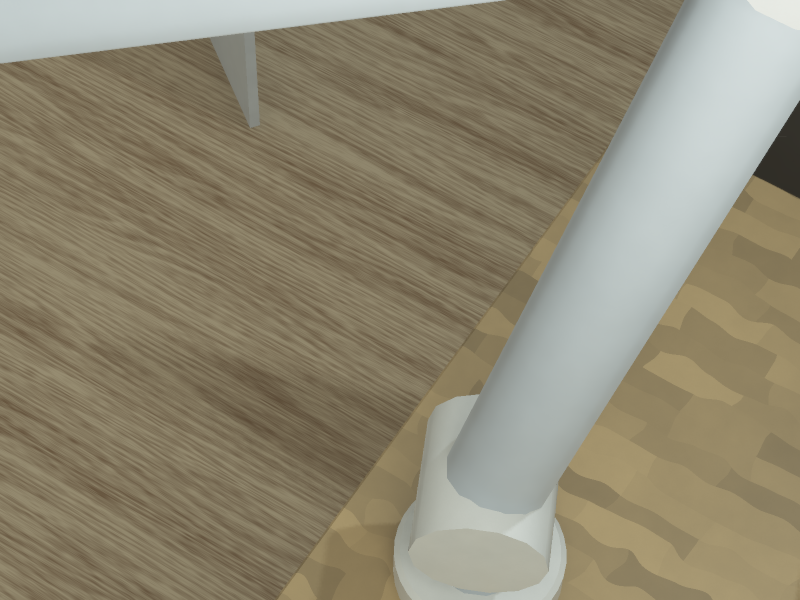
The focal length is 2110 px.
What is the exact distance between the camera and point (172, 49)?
292.1cm

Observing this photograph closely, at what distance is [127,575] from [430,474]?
3.908 feet

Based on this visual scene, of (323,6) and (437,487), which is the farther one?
(437,487)

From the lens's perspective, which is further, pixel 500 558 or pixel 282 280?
pixel 282 280

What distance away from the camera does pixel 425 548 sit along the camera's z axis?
1359 mm

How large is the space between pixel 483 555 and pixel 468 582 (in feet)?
0.143

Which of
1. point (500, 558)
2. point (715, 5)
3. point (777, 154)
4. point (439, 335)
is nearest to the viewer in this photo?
point (715, 5)

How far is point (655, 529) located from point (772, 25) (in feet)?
2.157

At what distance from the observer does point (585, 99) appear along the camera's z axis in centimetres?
288.8

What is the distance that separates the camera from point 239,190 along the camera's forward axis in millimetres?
2794

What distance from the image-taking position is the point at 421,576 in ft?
4.751

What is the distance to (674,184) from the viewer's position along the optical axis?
102.3cm

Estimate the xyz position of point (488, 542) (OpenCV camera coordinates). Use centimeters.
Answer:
(5.6, 15.4, 133.9)

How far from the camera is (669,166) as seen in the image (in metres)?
1.014

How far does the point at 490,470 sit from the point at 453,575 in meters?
0.118

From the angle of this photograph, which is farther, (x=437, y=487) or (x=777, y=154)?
(x=777, y=154)

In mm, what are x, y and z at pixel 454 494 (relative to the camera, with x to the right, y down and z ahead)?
(35, 124, 1345)

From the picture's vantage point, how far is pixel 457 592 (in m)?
1.442

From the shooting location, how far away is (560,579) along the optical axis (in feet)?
4.764

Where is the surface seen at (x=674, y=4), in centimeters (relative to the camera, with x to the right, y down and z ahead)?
(38.8, -41.7, 298.3)

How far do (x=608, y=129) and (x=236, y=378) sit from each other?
24.72 inches

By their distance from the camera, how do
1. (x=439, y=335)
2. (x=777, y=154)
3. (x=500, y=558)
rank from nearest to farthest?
(x=500, y=558) < (x=777, y=154) < (x=439, y=335)

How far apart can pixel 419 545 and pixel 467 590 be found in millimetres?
97
